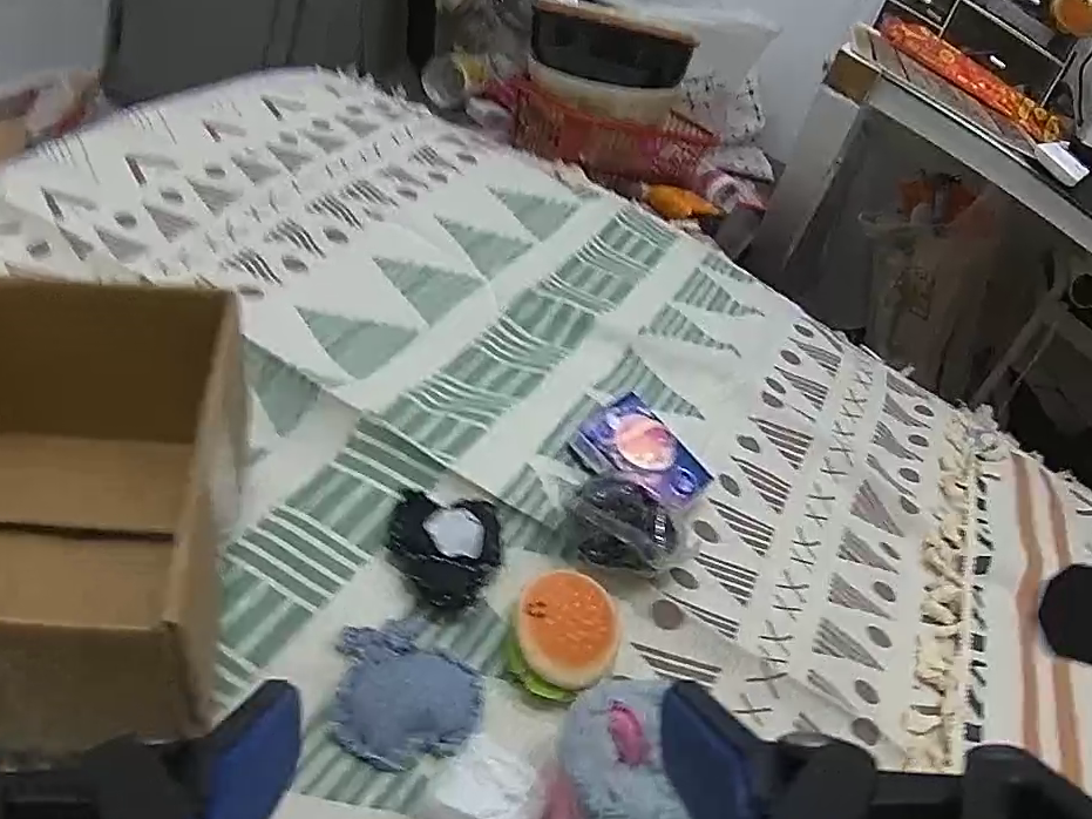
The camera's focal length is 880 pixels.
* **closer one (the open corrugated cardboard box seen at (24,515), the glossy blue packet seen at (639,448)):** open corrugated cardboard box
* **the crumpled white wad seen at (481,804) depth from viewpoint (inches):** 11.8
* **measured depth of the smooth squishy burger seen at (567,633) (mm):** 364
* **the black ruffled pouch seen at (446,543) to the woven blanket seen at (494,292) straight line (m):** 0.246
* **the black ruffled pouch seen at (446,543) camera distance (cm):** 39.5
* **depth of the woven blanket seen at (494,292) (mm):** 582
